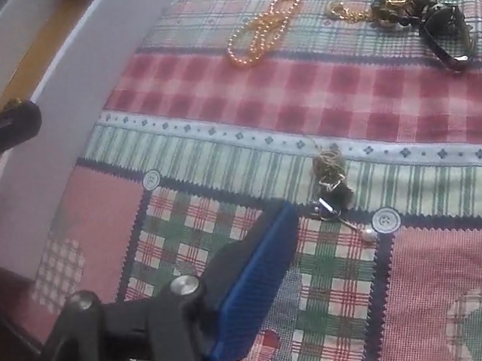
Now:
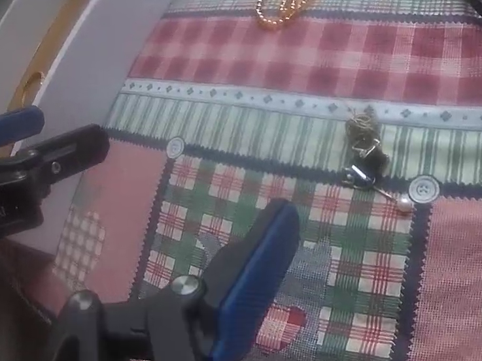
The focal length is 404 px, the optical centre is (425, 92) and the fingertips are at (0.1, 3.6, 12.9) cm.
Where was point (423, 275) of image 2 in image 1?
[388, 299]
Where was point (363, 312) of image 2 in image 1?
[334, 334]
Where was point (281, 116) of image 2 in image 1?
[252, 152]
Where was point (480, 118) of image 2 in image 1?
[437, 154]
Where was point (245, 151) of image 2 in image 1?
[219, 184]
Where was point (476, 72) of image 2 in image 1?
[434, 111]
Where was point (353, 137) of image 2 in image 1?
[319, 172]
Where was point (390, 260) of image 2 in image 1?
[357, 286]
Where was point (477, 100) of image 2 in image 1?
[434, 137]
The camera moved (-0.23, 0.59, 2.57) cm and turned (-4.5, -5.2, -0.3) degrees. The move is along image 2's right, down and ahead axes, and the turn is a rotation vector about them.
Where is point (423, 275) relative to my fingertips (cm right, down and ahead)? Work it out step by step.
Match in image 1: (388, 299)
Lens distortion: too large to triangulate
Estimated depth ≈ 26.6 cm
Right of the camera ≈ -0.2 cm
Down from the camera ≈ 13.0 cm
Offset = (right, down, depth) − fingertips = (-0.2, 13.0, 26.6) − (0.1, 3.6, 12.9) = (-0.3, 9.4, 13.7) cm
Is that point where the fingertips would close? no
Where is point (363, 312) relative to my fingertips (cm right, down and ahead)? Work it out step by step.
Match in image 1: (334, 334)
Lens distortion: too large to triangulate
Estimated depth ≈ 25.6 cm
Right of the camera ≈ -4.4 cm
Down from the camera ≈ 15.8 cm
Offset = (right, down, depth) − fingertips = (-4.4, 15.8, 25.6) − (0.1, 3.6, 12.9) = (-4.5, 12.2, 12.7) cm
Is that point where the fingertips would close? no
